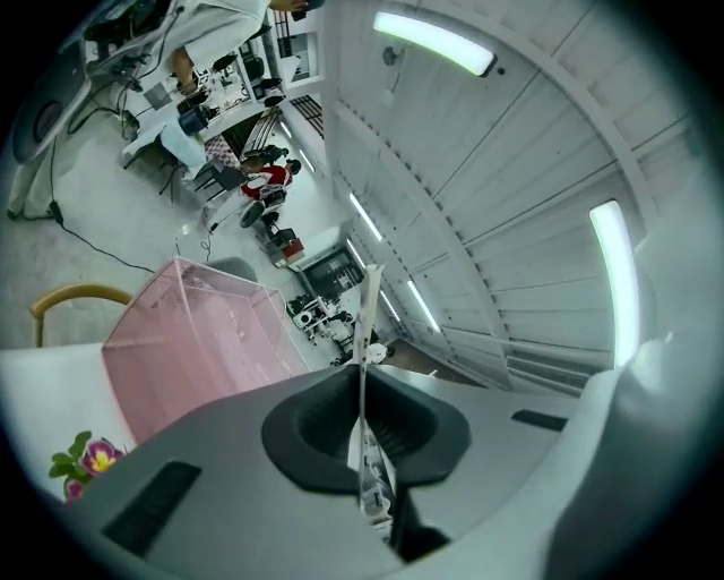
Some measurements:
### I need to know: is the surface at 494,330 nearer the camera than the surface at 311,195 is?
Yes

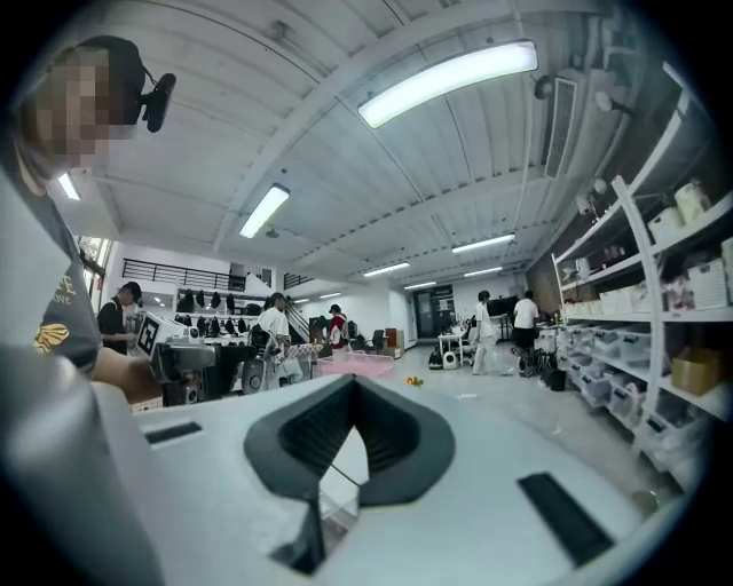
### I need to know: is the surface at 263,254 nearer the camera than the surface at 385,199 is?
No

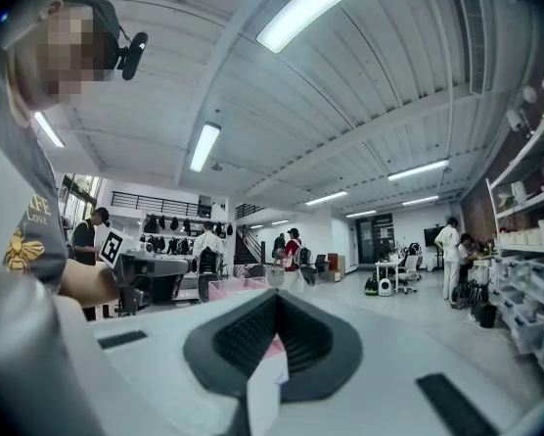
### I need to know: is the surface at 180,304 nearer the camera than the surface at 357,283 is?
Yes

